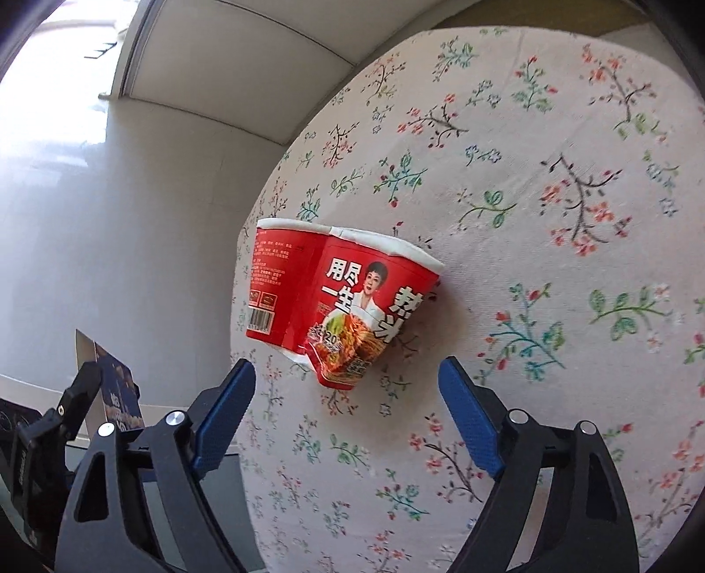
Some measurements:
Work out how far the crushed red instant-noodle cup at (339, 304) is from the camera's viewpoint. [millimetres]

~163 millimetres

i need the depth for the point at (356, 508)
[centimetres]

~16.4 centimetres

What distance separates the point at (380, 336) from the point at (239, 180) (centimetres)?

~75.0 centimetres

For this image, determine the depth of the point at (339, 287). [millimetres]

~166 millimetres

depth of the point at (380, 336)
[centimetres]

~13.1 centimetres

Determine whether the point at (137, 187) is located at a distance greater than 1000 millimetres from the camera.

no

